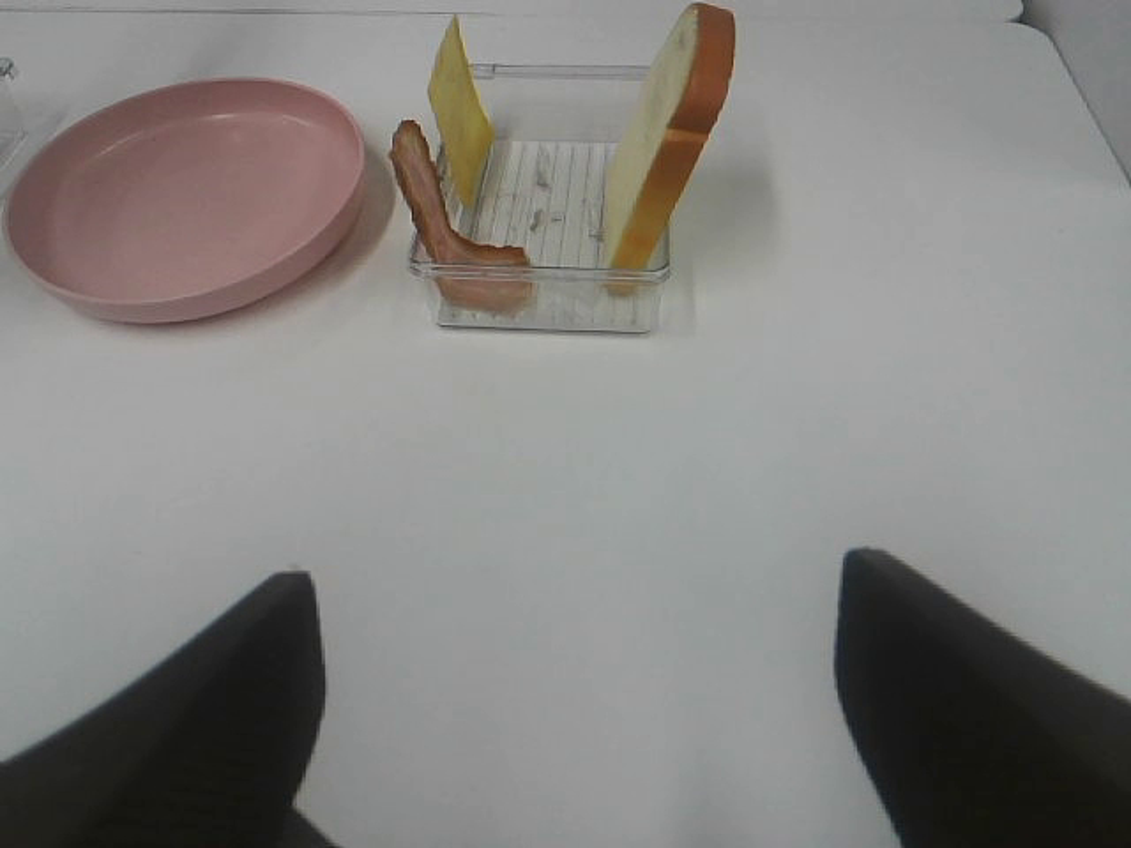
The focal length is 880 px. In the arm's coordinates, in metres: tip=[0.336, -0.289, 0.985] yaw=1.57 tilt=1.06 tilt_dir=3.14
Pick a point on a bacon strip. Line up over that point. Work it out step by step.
Bacon strip: at (492, 292)
Spot straight below the gripper: below the image
Offset right in the image ≈ -0.030 m
Offset up in the image ≈ 0.277 m
Image right, in the arm's axes = (cos(yaw), sin(yaw)) = (cos(1.57), sin(1.57)) = (0.001, 1.000)
Image up, in the arm's axes = (-sin(yaw), cos(yaw)) = (-1.000, 0.001)
Move = offset right × image right + offset up × image up = -0.030 × (0.001, 1.000) + 0.277 × (-1.000, 0.001) = (-0.277, -0.030) m
New position = tip + move = (0.336, -0.289) + (-0.277, -0.030) = (0.059, -0.319) m
Distance to move = √((-0.277)² + (-0.030)²) = 0.279 m
Lined up to begin with (within 0.02 m)? 0.279 ≥ 0.02, so no
